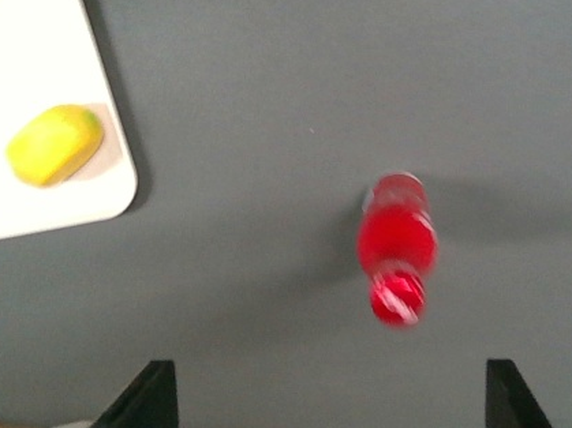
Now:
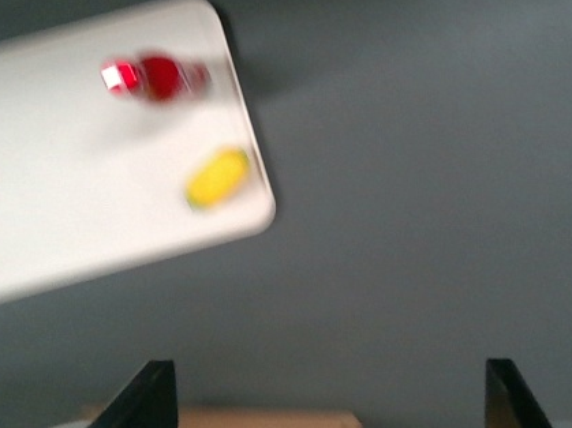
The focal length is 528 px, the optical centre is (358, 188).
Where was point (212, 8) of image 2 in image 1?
out of view
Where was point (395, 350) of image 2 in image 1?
[304, 390]
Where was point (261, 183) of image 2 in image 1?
[119, 158]
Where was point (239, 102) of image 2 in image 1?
[87, 42]
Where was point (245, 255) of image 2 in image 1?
[104, 252]
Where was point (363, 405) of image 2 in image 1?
out of view
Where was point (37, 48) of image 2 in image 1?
out of view
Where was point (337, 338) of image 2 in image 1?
[229, 368]
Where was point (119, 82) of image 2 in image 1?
out of view
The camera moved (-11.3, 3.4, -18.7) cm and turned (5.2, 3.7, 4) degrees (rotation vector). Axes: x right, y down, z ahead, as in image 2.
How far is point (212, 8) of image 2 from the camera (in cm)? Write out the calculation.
Match in image 1: out of view, so can't triangulate
Estimated depth ≈ 57.4 cm
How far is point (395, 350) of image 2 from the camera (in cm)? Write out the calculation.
Match in image 1: (304, 390)
Lens distortion: small
With the camera's turn undone = (304, 390) rotated by (-5.2, -3.7, -4) degrees = (283, 454)
Parallax in x = 283 − 395 = -112 px
Pixels from centre = 283 − 358 = -75 px
Depth = (focal length × move right − pixels from centre × move ahead) / parallax = (528 × (-11.3) − (-75) × (-18.7)) / (-112) = (-5966.4 − 1402.5) / (-112) = -7368.9 / (-112) = 65.8 cm
